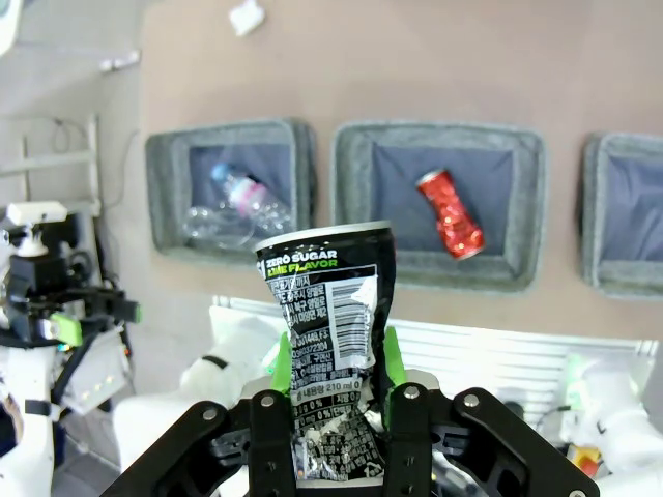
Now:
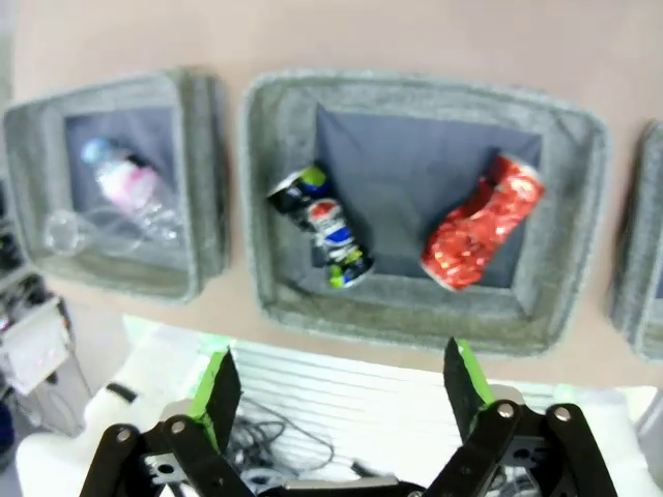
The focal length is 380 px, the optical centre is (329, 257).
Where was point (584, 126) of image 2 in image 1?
[533, 140]
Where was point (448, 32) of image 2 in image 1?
[448, 94]
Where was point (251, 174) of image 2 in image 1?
[337, 181]
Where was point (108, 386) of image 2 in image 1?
[203, 357]
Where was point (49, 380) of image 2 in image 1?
[102, 407]
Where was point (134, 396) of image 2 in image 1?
[225, 364]
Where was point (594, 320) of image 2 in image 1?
[570, 280]
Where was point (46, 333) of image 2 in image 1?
[106, 360]
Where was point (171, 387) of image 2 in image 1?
[254, 362]
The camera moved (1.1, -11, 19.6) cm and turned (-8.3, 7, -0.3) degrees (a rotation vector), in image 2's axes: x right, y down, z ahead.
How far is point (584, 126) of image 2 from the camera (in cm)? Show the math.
In image 1: (533, 140)
Lens distortion: too large to triangulate
Depth ≈ 24.2 cm
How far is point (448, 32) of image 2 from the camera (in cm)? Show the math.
In image 1: (448, 94)
Lens distortion: too large to triangulate
Depth ≈ 28.0 cm
